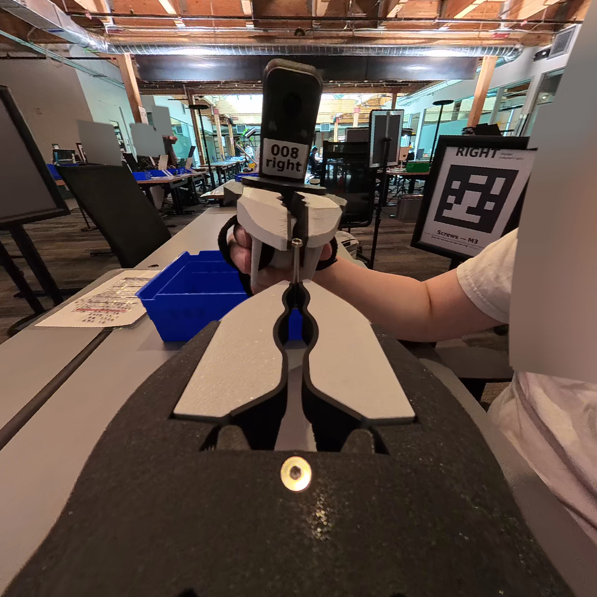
Distance between the surface at <47, 413> and the black chair at pixel <113, 206> please
(Unit: millimeters) Return JSON. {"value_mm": 1056}
How far off is the laminated sheet at pixel <103, 303> from whoever took this picture? (Unit: millimeters) Return JSON. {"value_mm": 566}
The framed sign at pixel <471, 200> is how far from the camera? (Unit: millimeters) Return JSON. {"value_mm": 662}
how far away is the surface at <349, 37> from the camera in this shot
(Unit: millimeters) Return JSON. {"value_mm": 4631}
Depth to the surface at <525, 2>, please. (Unit: millimeters) Return JSON. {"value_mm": 4191}
